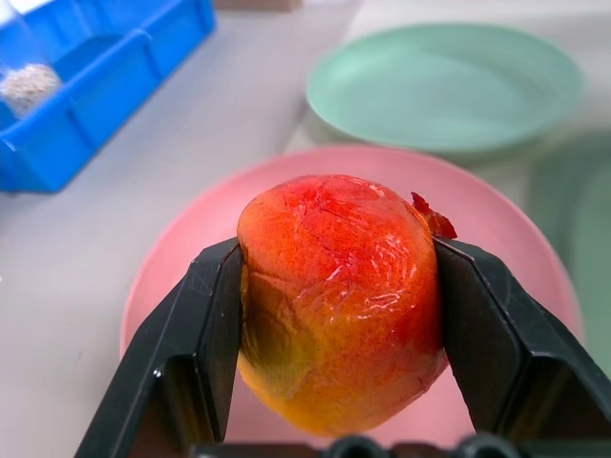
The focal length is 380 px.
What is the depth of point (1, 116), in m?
0.402
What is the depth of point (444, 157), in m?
0.230
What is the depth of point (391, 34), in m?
0.350
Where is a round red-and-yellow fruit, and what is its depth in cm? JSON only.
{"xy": [339, 296], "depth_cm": 7.9}
